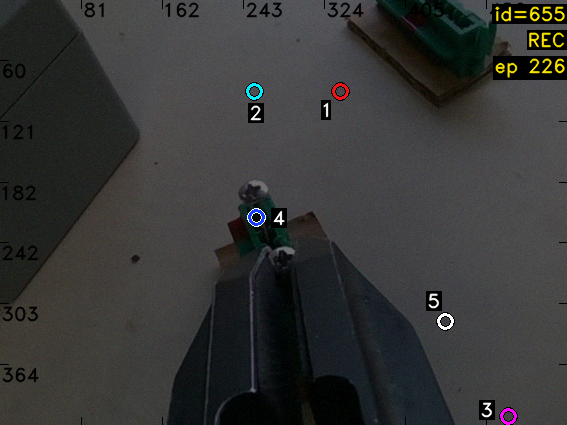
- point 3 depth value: 10.0cm
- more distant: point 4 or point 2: Point 2
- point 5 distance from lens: 11.2cm
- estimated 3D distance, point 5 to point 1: 7.5cm
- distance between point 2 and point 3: 11.0cm
